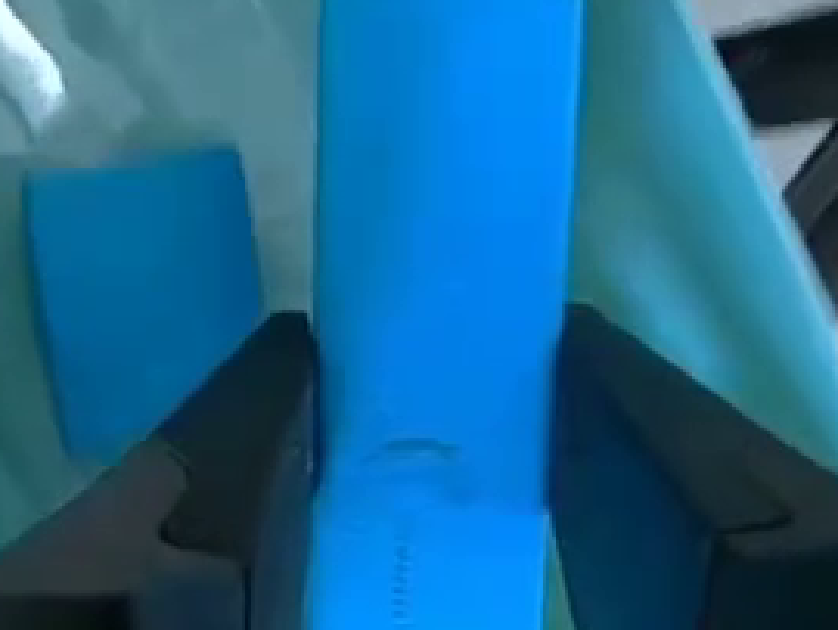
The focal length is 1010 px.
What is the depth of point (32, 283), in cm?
14.9
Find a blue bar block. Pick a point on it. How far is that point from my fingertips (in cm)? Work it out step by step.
Where the fingertips would meet: pixel (403, 358), depth ≈ 10.9 cm
Blue bar block: pixel (451, 51), depth ≈ 9.1 cm
Ahead = object depth - fingertip depth = 9.1 - 10.9 = -1.8 cm
Right of the fingertips ≈ 0.3 cm
Down from the fingertips ≈ -3.1 cm
Total distance = √(ahead² + right² + down²) = √((-1.8)² + 0.3² + (-3.1)²) = 3.6 cm
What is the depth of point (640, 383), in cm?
8.4
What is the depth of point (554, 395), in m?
0.08
